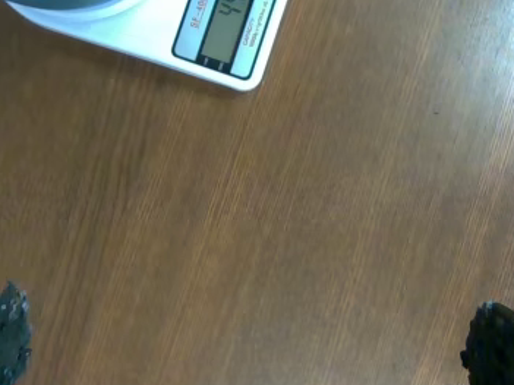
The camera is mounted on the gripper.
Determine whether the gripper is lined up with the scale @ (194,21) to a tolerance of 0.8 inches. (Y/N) N.
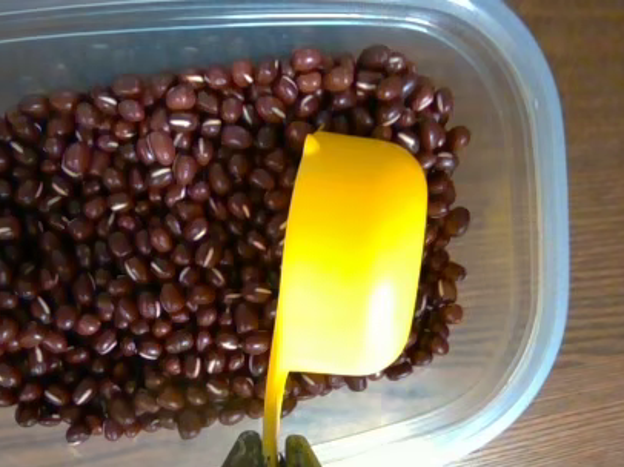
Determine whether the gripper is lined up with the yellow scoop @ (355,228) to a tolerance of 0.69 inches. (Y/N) N.
